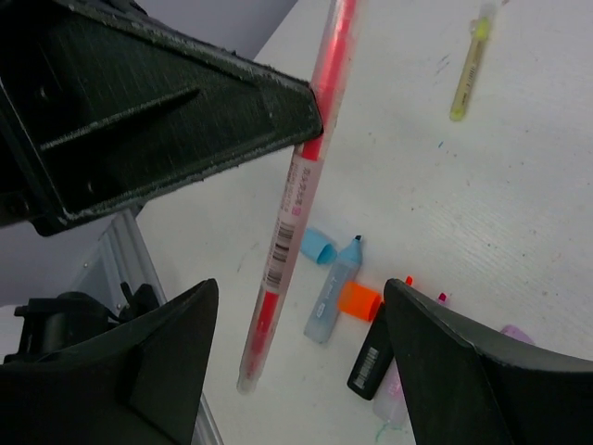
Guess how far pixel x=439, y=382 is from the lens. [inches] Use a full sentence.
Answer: From the lens, pixel x=439, y=382 is about 3.5 inches away.
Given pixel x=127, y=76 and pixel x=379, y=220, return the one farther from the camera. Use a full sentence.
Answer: Of the two, pixel x=127, y=76 and pixel x=379, y=220, the farther is pixel x=379, y=220.
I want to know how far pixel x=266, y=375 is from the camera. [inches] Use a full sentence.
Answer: The z-distance from the camera to pixel x=266, y=375 is 13.9 inches.
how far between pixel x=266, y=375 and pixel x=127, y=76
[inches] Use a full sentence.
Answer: A straight line from pixel x=266, y=375 to pixel x=127, y=76 would be 12.3 inches long.
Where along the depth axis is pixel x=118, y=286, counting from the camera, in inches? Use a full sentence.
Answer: The camera is separated from pixel x=118, y=286 by 22.1 inches.
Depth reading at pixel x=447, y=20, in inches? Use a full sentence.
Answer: Relative to the camera, pixel x=447, y=20 sits at a depth of 14.4 inches.
